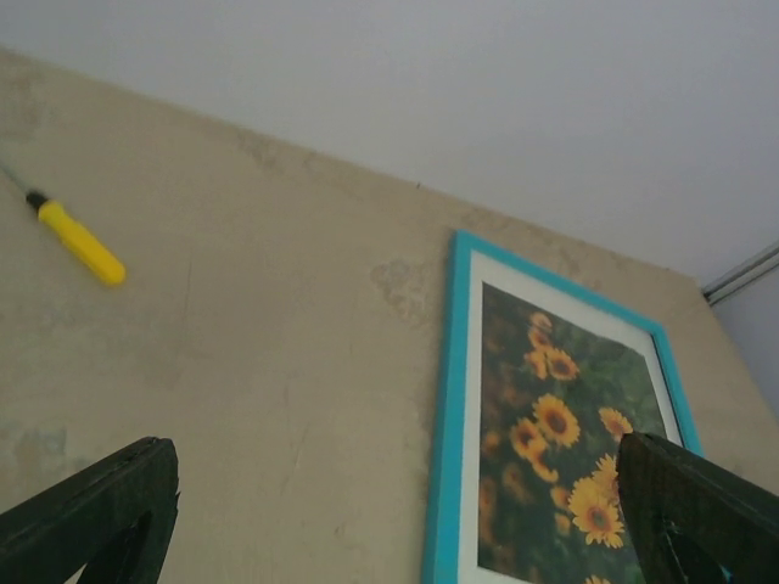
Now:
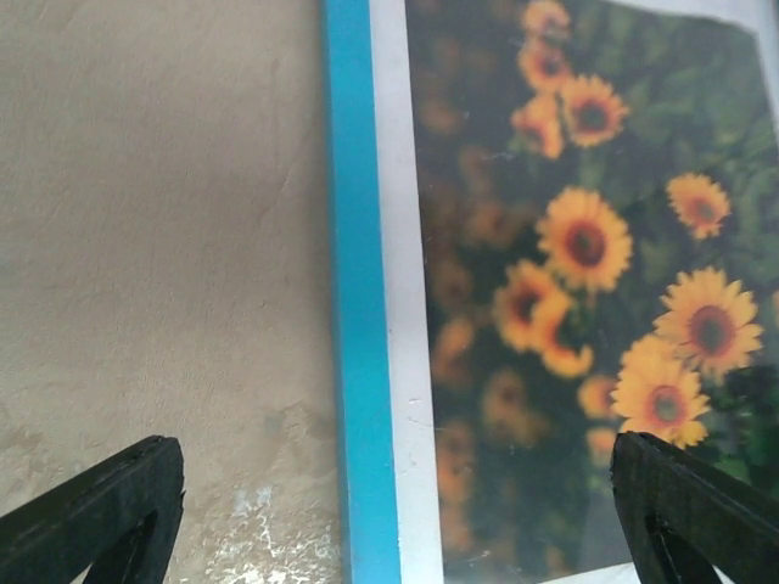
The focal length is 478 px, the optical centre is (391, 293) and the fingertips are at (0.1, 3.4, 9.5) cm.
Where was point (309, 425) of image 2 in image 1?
out of view
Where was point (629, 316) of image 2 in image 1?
[578, 464]
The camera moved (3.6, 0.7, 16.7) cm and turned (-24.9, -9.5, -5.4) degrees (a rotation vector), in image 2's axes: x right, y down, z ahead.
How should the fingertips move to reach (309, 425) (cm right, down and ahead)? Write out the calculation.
Same point in image 1: out of view, so can't triangulate
Depth by eye ≈ 19.9 cm
Right of the camera = (x − centre x) × depth / focal length = (309 − 391) × 19.9 / 478 = -3.4 cm
Down from the camera = (y − centre y) × depth / focal length = (425 − 293) × 19.9 / 478 = 5.5 cm
Offset = (right, down, depth) − fingertips = (-3.4, 5.5, 19.9) − (0.1, 3.4, 9.5) = (-3.5, 2.1, 10.4) cm
Between the fingers? no
